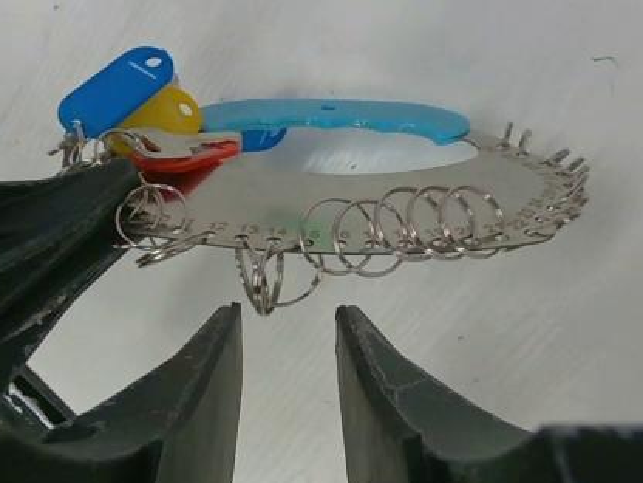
The blue tag seen at (136, 75) and the light-blue plastic handle seen at (436, 123): which is further from the camera?
=> light-blue plastic handle
Give an estimate of the overall length of the blue tag seen at (136, 75). Use mm. Leave out the unit.
=> 45
Estimate how far the blue tag seen at (136, 75) lies from the light-blue plastic handle seen at (436, 123) in the physical scene. Use mm. Leave out the unit.
=> 122
